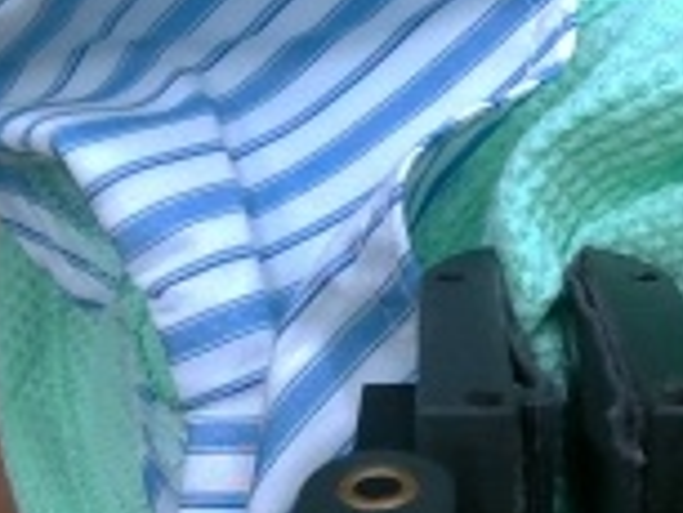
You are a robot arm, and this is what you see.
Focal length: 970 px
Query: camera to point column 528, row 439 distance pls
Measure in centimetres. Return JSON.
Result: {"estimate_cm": 8.0}
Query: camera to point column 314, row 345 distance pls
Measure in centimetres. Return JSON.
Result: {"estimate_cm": 10.5}
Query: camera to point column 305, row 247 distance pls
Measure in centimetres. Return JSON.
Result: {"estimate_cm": 11.7}
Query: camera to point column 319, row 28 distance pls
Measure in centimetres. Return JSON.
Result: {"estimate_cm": 13.0}
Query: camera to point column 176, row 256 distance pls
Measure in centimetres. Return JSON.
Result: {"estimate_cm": 11.4}
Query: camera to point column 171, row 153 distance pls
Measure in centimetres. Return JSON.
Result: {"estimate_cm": 12.4}
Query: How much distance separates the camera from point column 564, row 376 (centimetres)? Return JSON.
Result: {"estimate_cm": 9.2}
